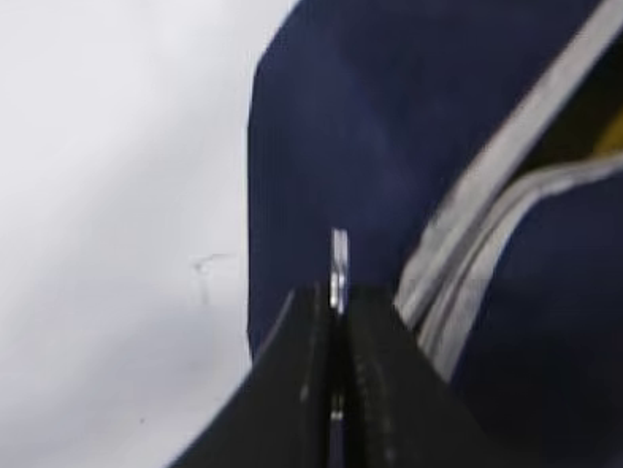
- depth to the spot at pixel [64, 140]: 47.6 cm.
- spatial distance the spot at pixel [397, 341] to the spot at pixel [270, 352]: 1.6 cm.
- distance camera to the spot at pixel [11, 222]: 43.7 cm.
- farther from camera (the spot at pixel [24, 100] vs the spot at pixel [270, 352]): The spot at pixel [24, 100].
- the spot at pixel [227, 7] vs the spot at pixel [175, 398] closest: The spot at pixel [175, 398].
- the spot at pixel [227, 7] distance from the spot at pixel [175, 398]: 31.9 cm.
- camera range to the spot at pixel [397, 341]: 9.9 cm.
